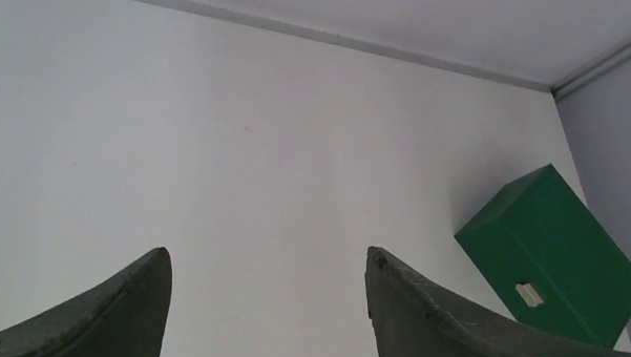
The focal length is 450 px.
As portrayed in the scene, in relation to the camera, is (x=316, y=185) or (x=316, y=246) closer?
(x=316, y=246)

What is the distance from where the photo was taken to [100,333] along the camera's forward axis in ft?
0.269

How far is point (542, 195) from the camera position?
68.1cm

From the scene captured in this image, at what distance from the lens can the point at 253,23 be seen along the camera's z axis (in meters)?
0.682

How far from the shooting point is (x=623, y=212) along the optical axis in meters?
0.866

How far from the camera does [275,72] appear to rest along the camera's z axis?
0.676 m

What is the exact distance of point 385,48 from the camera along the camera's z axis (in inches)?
30.82

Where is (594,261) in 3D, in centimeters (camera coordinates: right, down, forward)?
(39.3, 12.0, 67.0)

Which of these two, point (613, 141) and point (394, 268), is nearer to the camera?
point (394, 268)

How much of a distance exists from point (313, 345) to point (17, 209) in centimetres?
36.6

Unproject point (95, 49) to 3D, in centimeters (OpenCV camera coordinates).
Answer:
(-28.3, -16.5, 56.0)

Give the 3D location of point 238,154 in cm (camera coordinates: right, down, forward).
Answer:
(-10.3, -3.1, 59.3)

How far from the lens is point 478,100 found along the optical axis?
0.860m

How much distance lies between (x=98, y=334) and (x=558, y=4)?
84.6cm

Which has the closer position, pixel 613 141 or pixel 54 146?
pixel 54 146

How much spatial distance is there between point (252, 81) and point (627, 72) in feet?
2.293

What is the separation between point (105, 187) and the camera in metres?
0.497

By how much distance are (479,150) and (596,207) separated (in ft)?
0.966

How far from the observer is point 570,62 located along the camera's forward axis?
90.3 cm

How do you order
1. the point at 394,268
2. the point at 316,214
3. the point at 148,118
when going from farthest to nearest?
1. the point at 316,214
2. the point at 148,118
3. the point at 394,268

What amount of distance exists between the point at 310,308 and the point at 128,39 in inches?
16.67

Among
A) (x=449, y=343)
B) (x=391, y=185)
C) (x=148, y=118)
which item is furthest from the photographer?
(x=391, y=185)

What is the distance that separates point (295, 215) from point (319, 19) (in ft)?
1.027
